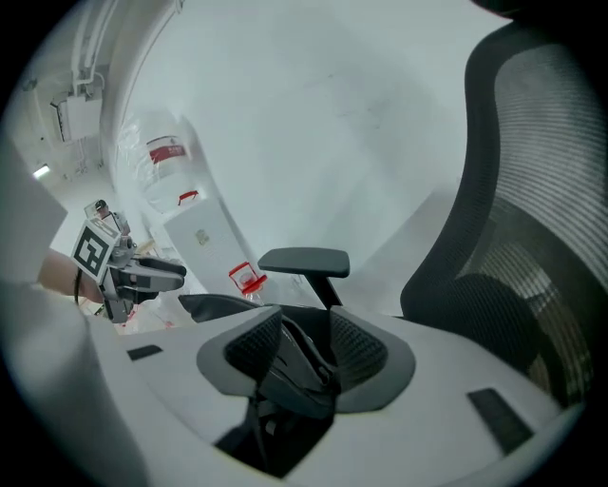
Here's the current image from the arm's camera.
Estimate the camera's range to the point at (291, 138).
I'd estimate 39.9 centimeters.
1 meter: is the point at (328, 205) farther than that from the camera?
nope
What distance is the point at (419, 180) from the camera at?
Close to 33.1 centimeters.
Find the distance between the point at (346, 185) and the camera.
42.1 centimeters from the camera.
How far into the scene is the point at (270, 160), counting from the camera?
About 45.9 centimeters from the camera.
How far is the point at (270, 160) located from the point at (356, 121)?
About 30.4 centimeters apart.
